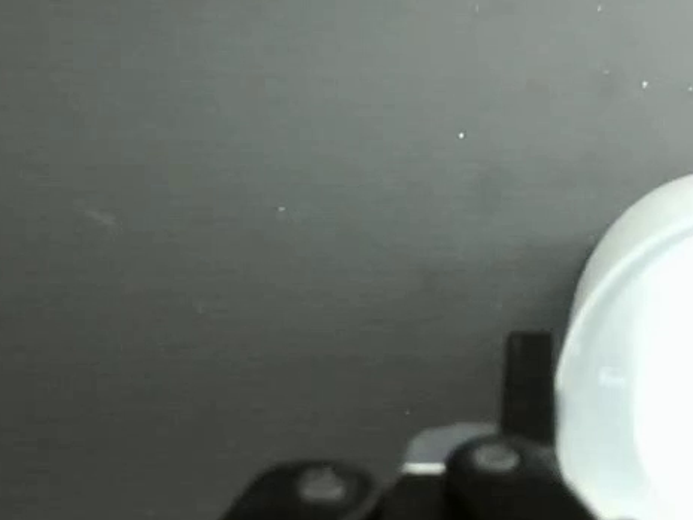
<question>Is the surface at (689, 514) more than 40 cm from where the picture was taken? Format: JSON</question>
<answer>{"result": false}</answer>
<question>How much distance separates the camera from the surface at (395, 105) in centimeters? Format: JSON</question>
<answer>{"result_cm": 38.2}</answer>
<question>How far is it from the surface at (689, 514) over to the surface at (38, 432) in centimeters? Format: JSON</question>
<answer>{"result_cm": 30.4}</answer>
<question>Estimate how far from the lens the surface at (213, 262) is. [centimeters] Format: JSON</question>
<answer>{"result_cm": 40.1}</answer>
<question>Is it more than 21 cm from the camera to the surface at (218, 151)? Format: JSON</question>
<answer>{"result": true}</answer>
<question>From the camera's point of view, is the surface at (122, 239) more than 20 cm away? Format: JSON</question>
<answer>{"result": true}</answer>
<question>Any idea how far the surface at (395, 105) is from the surface at (122, 239) in centimeters? Format: JSON</question>
<answer>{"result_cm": 10.8}</answer>
